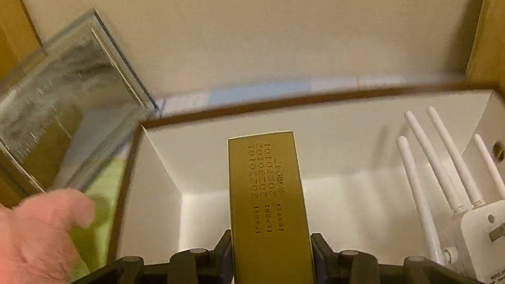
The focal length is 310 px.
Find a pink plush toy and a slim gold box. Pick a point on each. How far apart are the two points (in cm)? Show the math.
Pink plush toy: pixel (30, 247), depth ≈ 18.1 cm
Slim gold box: pixel (273, 262), depth ≈ 12.1 cm
Gap across the image ≈ 19.7 cm
Depth gap = 18.1 - 12.1 = 6.0 cm
Straight-line distance = √(gap across the image² + depth gap²) = √(19.7² + 6.0²) = 20.6 cm
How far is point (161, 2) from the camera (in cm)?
32.7
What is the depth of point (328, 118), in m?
0.252
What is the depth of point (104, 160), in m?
0.356
